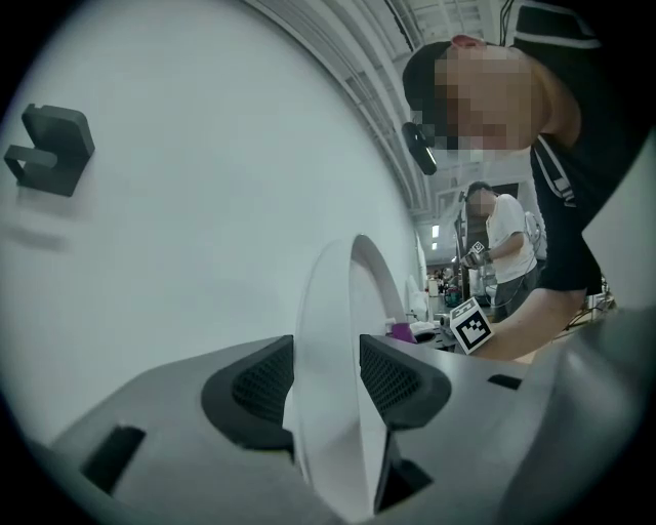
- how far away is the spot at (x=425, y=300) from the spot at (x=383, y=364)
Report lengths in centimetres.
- 126.8 centimetres
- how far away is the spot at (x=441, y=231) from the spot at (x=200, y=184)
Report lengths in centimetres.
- 557.4 centimetres
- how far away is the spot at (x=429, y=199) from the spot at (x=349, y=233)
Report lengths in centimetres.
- 297.8 centimetres
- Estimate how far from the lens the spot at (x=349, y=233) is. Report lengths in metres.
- 0.698 metres
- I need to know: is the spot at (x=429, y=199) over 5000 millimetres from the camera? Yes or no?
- no
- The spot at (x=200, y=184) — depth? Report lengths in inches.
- 9.0 inches
